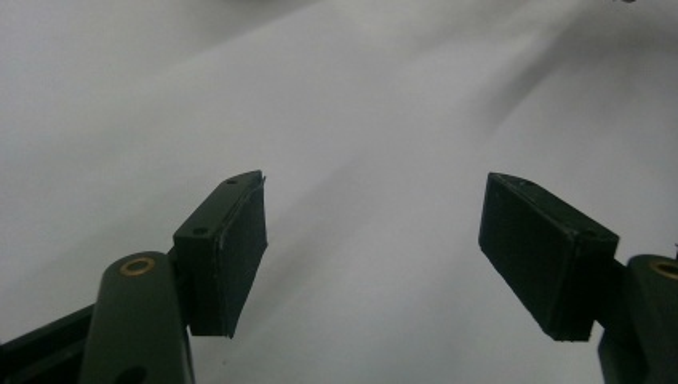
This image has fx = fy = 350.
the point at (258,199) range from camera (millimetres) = 97
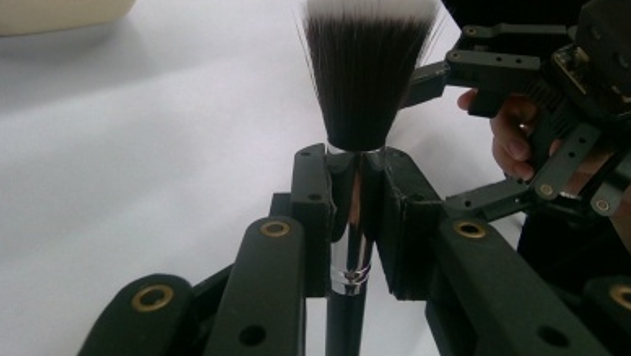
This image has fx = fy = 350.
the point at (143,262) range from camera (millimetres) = 141
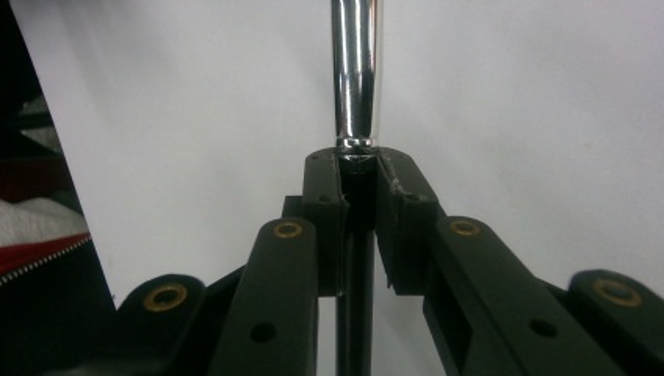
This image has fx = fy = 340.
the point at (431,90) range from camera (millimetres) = 157
